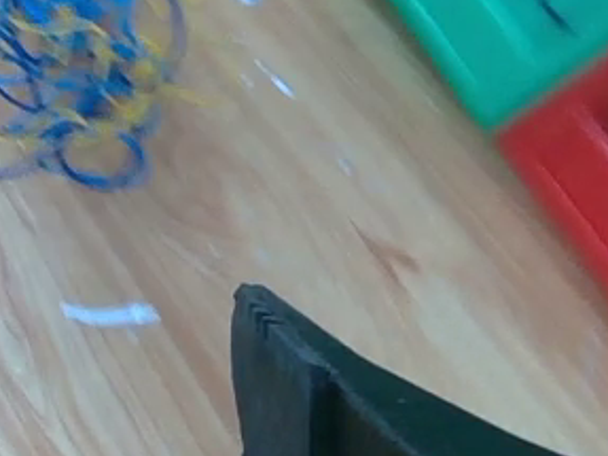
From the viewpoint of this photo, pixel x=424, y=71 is 357 millimetres away.
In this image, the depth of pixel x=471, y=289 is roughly 337 millimetres.
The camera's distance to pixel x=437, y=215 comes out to 343 millimetres.
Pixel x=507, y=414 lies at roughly 327 millimetres from the camera.
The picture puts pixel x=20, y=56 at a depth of 335 millimetres.
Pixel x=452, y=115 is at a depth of 354 millimetres.
